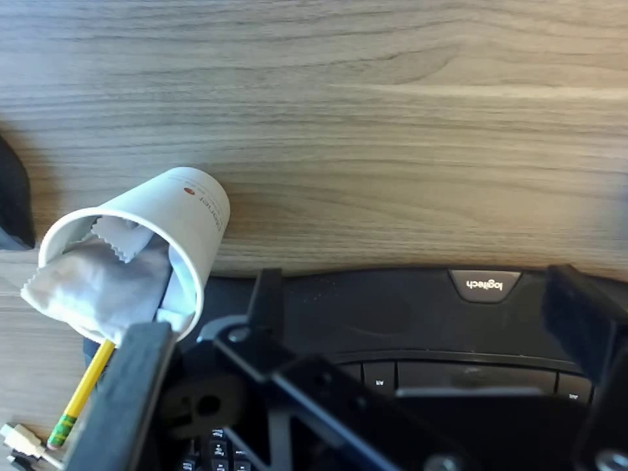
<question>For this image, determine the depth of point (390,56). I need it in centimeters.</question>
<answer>Maybe 28.9 centimeters.</answer>
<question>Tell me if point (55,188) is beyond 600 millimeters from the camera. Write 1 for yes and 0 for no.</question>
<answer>0</answer>
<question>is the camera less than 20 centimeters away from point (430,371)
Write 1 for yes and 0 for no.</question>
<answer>0</answer>
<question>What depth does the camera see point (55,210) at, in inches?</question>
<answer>14.6 inches or so.</answer>
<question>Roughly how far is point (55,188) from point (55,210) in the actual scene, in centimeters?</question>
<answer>Roughly 1.9 centimeters.</answer>
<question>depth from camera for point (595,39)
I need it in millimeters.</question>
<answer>270 millimeters from the camera.</answer>
